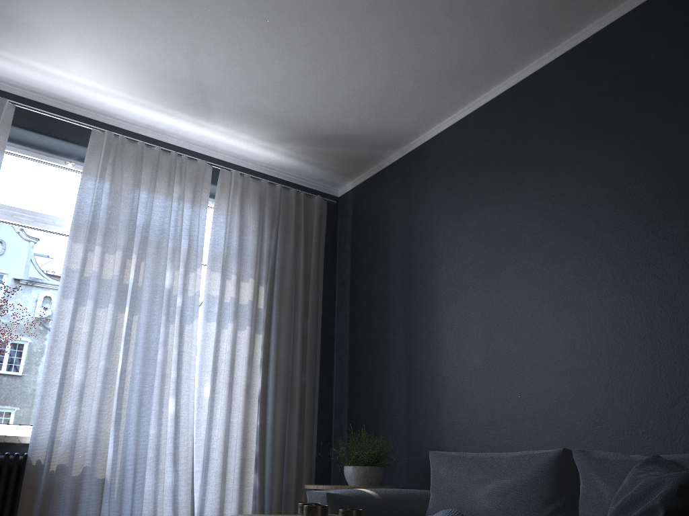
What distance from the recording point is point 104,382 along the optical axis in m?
3.51

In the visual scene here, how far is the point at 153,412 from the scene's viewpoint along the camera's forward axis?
3615 mm

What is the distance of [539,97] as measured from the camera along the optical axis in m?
3.46

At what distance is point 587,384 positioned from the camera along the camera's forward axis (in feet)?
9.30

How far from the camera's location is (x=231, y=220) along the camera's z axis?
425 centimetres

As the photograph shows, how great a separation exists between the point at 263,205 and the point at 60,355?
1743mm

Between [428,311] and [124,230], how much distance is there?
203 centimetres

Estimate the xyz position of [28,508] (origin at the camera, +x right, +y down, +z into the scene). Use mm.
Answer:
(-1668, 1277, 3151)

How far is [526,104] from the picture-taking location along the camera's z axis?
3535 mm

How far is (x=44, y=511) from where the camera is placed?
10.3 ft

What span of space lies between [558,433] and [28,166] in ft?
12.0

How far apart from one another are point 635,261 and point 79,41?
3219 mm

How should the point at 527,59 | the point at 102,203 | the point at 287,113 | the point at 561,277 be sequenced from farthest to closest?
the point at 287,113 > the point at 102,203 > the point at 527,59 > the point at 561,277

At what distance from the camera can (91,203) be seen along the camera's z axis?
12.3ft

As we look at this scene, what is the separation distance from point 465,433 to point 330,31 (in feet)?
7.86

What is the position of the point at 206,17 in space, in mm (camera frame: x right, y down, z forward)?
(-748, -1359, 3242)

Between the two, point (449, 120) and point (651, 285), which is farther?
point (449, 120)

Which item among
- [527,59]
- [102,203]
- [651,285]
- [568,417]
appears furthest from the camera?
[102,203]

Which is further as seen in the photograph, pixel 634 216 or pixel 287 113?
pixel 287 113

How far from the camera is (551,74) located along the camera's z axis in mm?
3418

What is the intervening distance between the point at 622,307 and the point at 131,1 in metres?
2.91

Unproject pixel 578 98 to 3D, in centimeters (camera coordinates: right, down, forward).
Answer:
(126, -92, 322)
